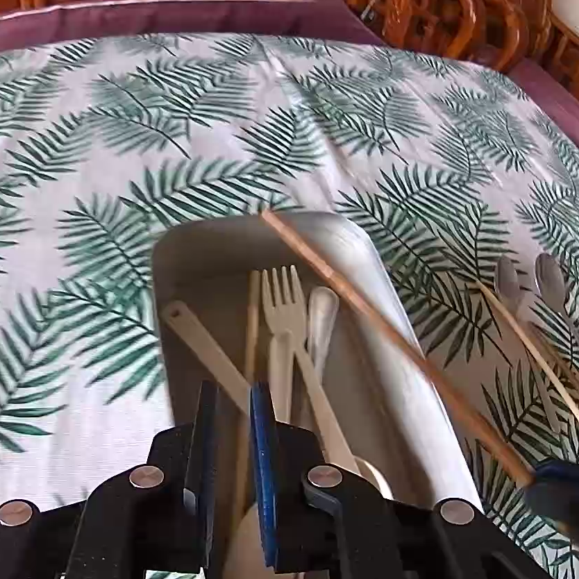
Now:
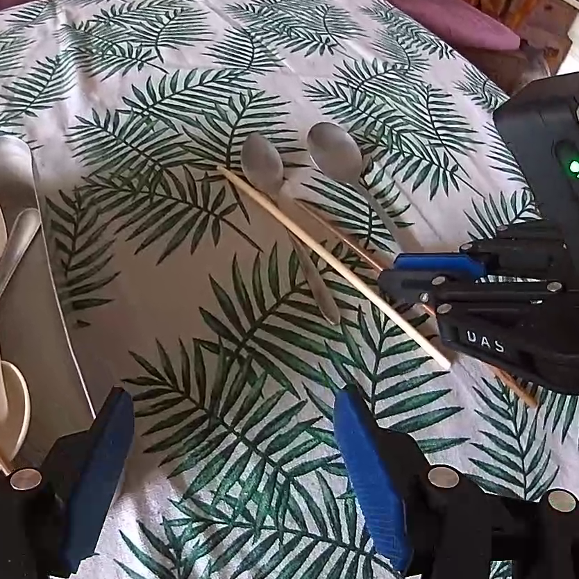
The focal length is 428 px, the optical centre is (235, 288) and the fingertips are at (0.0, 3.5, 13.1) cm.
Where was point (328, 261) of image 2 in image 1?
[552, 382]
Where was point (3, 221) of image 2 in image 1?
[302, 300]
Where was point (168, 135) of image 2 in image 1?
[428, 236]
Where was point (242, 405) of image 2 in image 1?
[504, 495]
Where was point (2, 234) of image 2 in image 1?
[301, 312]
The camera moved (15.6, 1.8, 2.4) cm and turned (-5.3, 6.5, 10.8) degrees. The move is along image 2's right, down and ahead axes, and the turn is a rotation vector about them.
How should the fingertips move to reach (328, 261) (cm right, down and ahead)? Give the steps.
Same point in image 1: (552, 382)
Lens distortion: too large to triangulate
Estimated depth ~ 25.2 cm
Right of the camera = (x - centre x) * depth / focal length = (328 - 235) * 25.2 / 428 = 5.5 cm
Down from the camera = (y - centre y) * depth / focal length = (261 - 288) * 25.2 / 428 = -1.6 cm
Offset = (right, down, depth) - fingertips = (5.5, -1.6, 25.2) - (0.0, 3.5, 13.1) = (5.5, -5.1, 12.1) cm
Between the fingers? no
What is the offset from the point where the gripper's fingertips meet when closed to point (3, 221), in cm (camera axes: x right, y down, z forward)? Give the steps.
Same point in image 1: (302, 300)
Lens distortion: too large to triangulate
Estimated depth ~ 23.6 cm
Right of the camera ~ -14.4 cm
Down from the camera ~ -4.1 cm
Offset = (right, down, depth) - fingertips = (-14.4, -4.1, 23.6) - (0.0, 3.5, 13.1) = (-14.4, -7.6, 10.5) cm
Between the fingers? no
